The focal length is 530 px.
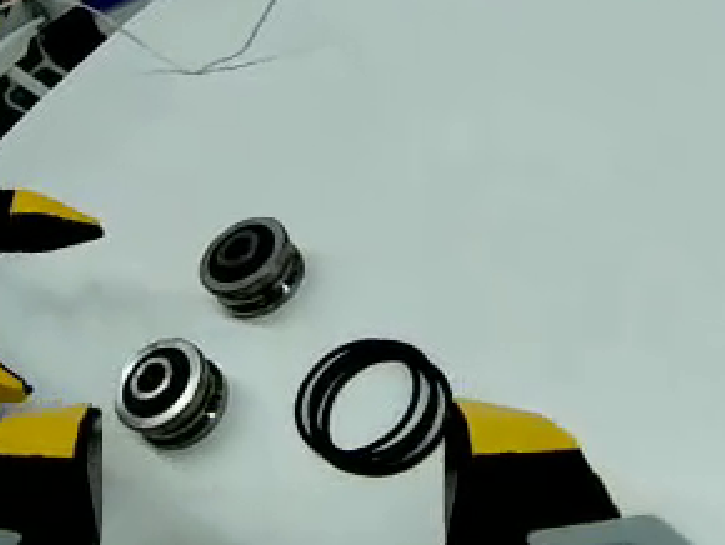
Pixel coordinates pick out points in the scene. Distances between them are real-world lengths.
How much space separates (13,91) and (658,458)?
7.461 feet

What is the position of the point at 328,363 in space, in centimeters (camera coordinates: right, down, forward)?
(-1.1, 3.3, 18.9)

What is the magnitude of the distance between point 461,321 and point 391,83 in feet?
0.567

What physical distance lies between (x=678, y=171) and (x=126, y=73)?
566mm

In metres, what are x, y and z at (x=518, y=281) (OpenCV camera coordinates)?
(0.056, 0.005, 0.184)

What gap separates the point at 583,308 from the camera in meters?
0.166

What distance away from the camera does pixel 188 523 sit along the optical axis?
16.3 centimetres

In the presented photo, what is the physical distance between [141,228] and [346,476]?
0.682 feet

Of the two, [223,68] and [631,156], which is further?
[223,68]

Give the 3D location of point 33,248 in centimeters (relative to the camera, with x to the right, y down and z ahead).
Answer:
(-15.8, -0.6, 22.2)

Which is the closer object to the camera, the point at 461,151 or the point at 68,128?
the point at 461,151

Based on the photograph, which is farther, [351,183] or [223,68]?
[223,68]

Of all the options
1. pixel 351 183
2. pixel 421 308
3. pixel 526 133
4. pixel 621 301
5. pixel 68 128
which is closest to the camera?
pixel 621 301

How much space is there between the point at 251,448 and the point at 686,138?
0.677ft

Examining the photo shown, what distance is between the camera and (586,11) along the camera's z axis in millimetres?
270

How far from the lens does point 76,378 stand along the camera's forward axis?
229 mm

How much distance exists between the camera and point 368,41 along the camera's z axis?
347 mm

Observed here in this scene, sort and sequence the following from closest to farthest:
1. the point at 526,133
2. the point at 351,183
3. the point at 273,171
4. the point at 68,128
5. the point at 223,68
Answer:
the point at 526,133
the point at 351,183
the point at 273,171
the point at 223,68
the point at 68,128

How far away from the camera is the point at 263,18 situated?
0.462 metres

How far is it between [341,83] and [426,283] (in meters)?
0.178

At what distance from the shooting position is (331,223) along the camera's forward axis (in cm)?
23.9

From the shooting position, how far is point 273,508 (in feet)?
0.523

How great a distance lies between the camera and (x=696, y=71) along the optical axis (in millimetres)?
205
